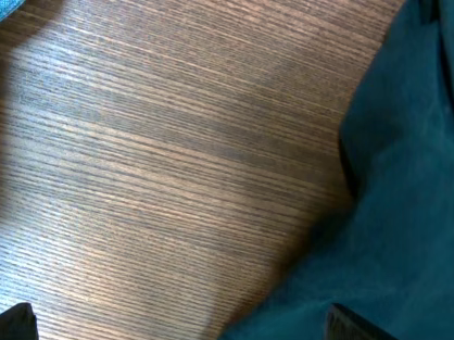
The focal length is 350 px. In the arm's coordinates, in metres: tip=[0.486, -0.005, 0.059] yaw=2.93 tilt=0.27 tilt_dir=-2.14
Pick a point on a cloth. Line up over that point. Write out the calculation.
Cloth: pixel (419, 260)
Going straight down, the gripper lands at: (166, 240)
Gap right in the image: about 0.121 m
Gap up in the image: about -0.011 m
Image right, in the arm's axes = (cos(yaw), sin(yaw)) = (cos(2.93), sin(2.93)) = (-0.978, 0.210)
Image up, in the arm's axes = (-sin(yaw), cos(yaw)) = (-0.210, -0.978)
Move = gap right * image right + gap up * image up = 0.121 * (-0.978, 0.210) + (-0.011) * (-0.210, -0.978) = (-0.116, 0.036) m
Target = tip + move = (0.486, -0.005) + (-0.116, 0.036) = (0.370, 0.031) m
Distance to move = sqrt((-0.116)^2 + 0.036^2) = 0.121 m
Lined up already (within 0.02 m)? 0.121 >= 0.02, so no
